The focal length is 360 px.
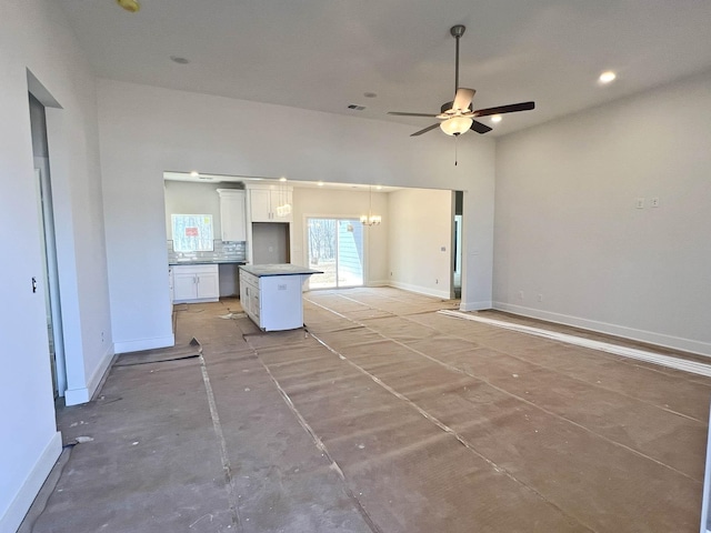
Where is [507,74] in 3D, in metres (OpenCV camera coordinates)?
(1.67, -2.11, 3.91)

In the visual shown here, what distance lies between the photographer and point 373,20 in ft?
9.69

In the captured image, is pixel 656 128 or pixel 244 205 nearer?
pixel 656 128

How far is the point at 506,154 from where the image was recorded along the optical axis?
6.27 meters

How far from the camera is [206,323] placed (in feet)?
18.9

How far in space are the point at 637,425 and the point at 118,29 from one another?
5.18 meters

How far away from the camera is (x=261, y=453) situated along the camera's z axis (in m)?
2.22

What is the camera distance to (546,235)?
5.68m

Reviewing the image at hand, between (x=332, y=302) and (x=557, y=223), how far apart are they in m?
4.39

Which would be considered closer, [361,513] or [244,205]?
[361,513]

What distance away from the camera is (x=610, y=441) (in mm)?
2324

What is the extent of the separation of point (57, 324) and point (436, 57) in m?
4.17

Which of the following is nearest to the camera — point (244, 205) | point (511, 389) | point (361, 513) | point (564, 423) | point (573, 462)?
point (361, 513)

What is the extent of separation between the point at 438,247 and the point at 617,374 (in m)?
5.07

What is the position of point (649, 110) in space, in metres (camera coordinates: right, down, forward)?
(3.60, -1.91, 4.35)

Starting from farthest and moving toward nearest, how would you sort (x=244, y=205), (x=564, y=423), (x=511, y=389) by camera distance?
(x=244, y=205)
(x=511, y=389)
(x=564, y=423)

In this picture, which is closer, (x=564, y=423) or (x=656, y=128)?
(x=564, y=423)

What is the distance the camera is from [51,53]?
253 cm

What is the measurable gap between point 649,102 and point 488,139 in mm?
2400

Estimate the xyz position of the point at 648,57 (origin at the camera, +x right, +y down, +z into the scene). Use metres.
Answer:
(2.91, -2.08, 3.53)

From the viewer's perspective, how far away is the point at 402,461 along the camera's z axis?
2115 mm

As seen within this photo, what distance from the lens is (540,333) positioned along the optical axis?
192 inches

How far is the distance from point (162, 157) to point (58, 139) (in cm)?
157
